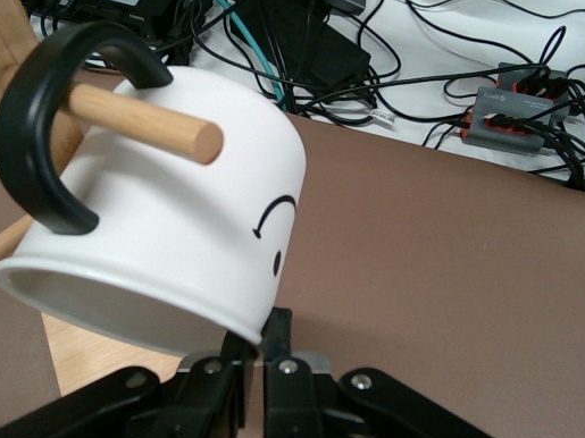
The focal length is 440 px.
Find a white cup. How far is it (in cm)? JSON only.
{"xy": [177, 267], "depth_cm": 12.0}
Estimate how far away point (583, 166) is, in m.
0.539
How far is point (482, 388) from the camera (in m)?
0.393
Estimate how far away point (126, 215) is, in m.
0.120
